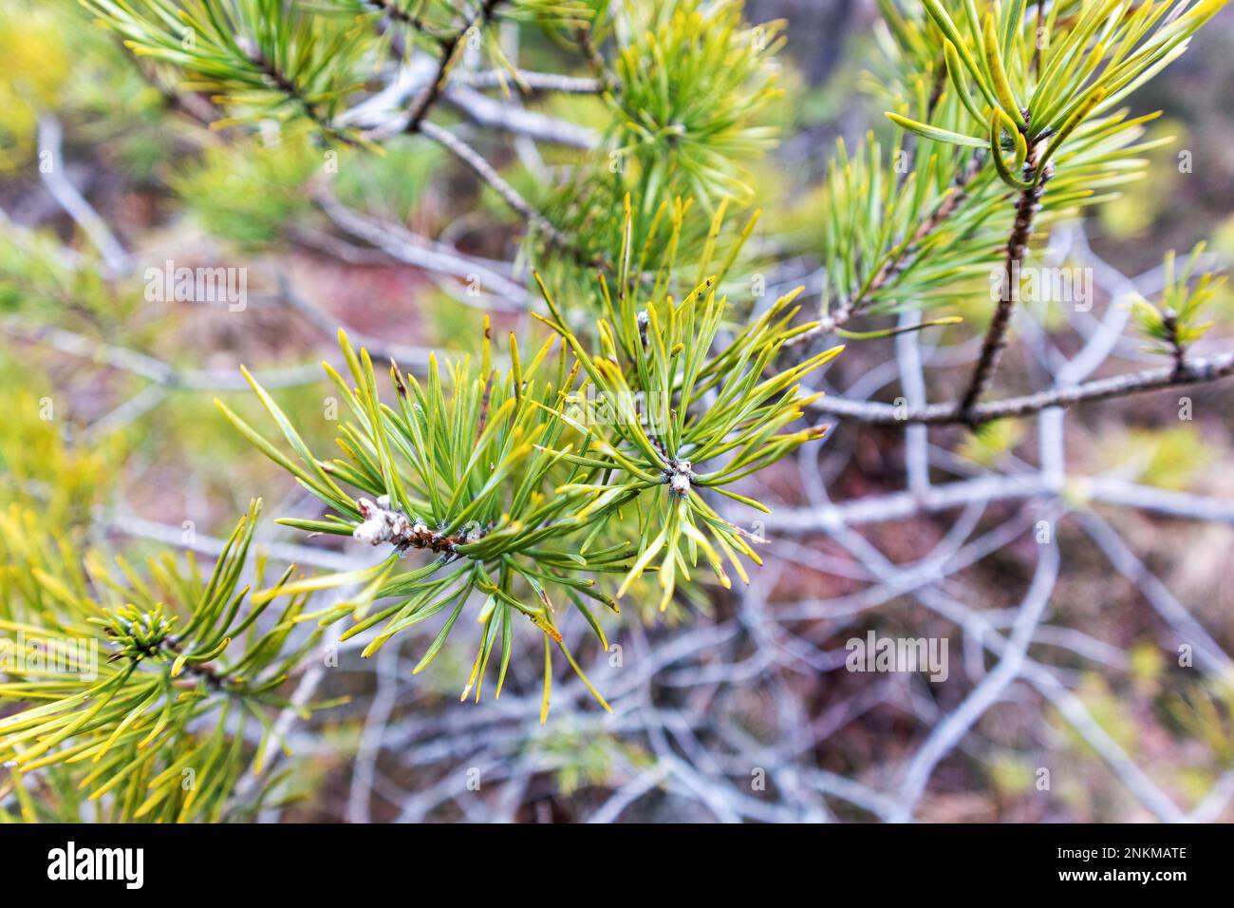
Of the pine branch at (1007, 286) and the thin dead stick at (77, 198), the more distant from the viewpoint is the thin dead stick.
